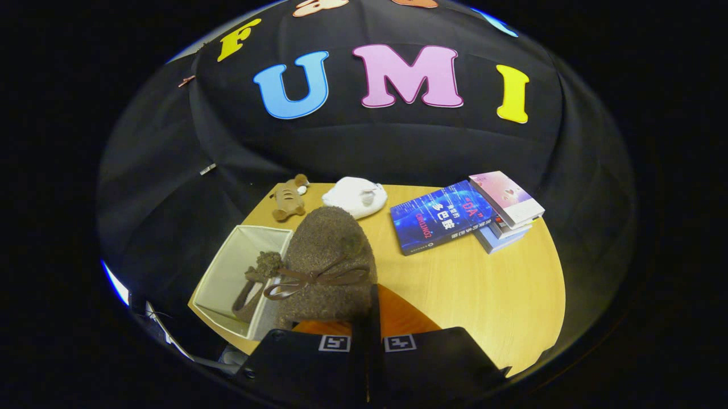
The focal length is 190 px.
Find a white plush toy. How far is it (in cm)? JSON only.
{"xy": [355, 196], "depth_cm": 52.7}
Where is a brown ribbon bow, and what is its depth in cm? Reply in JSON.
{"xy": [310, 279], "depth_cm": 12.4}
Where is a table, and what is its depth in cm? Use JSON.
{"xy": [489, 284], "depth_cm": 34.8}
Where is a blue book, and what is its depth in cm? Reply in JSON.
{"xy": [441, 218], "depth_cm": 45.9}
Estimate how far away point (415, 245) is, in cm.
43.5
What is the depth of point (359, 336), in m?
0.07
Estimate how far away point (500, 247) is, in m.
0.41
